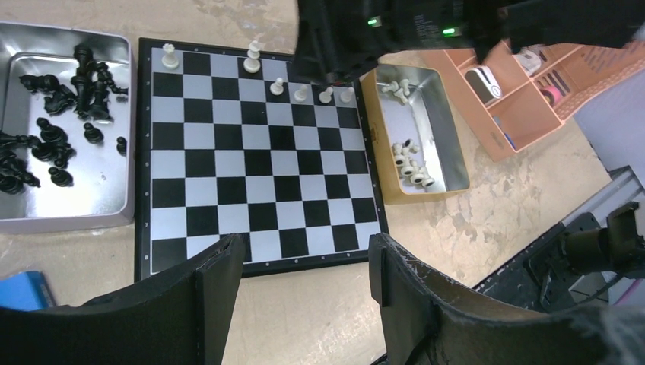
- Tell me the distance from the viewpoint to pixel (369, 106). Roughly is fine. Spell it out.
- four hundred forty-seven millimetres
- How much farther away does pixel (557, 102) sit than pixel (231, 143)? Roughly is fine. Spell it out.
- two hundred ten millimetres
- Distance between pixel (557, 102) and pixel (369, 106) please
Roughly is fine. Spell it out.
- three hundred eighty-five millimetres
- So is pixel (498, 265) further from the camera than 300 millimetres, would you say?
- yes
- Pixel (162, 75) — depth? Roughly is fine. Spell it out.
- three hundred sixty-nine millimetres
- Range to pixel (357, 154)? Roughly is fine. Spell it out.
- four hundred twenty-nine millimetres
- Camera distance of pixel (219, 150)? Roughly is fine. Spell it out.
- three hundred sixty-six millimetres
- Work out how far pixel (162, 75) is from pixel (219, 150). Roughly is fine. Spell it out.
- one hundred nine millimetres
